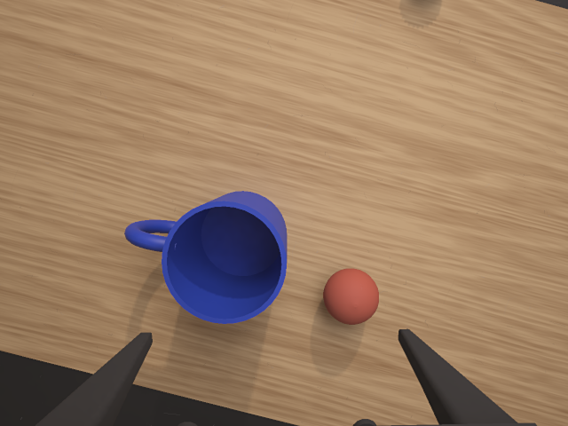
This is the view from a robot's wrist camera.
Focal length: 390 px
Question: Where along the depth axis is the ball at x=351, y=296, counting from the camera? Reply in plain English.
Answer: 0.28m.

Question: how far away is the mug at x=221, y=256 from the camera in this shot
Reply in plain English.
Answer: 0.32m from the camera.

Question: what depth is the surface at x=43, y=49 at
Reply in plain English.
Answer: That's 0.31m.

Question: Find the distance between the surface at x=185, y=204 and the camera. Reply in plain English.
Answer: The surface at x=185, y=204 sits about 0.32m away.

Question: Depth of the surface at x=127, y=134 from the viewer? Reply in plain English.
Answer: 0.31m or so.

